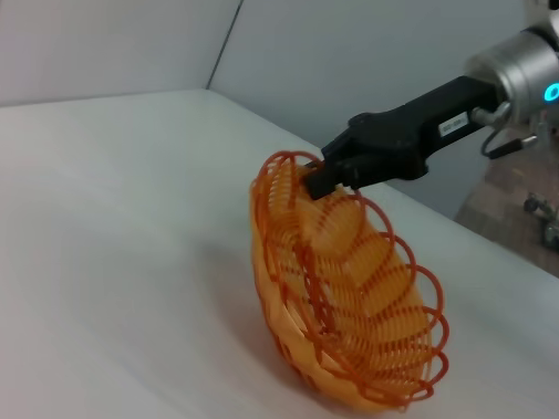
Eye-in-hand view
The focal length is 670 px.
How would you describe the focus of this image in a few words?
Soft and slightly blurred
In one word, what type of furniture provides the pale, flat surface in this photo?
Table
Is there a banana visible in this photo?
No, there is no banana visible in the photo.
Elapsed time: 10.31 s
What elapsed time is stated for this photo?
The stated elapsed time is 10.31 s.
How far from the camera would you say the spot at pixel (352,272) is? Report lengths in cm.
45.3
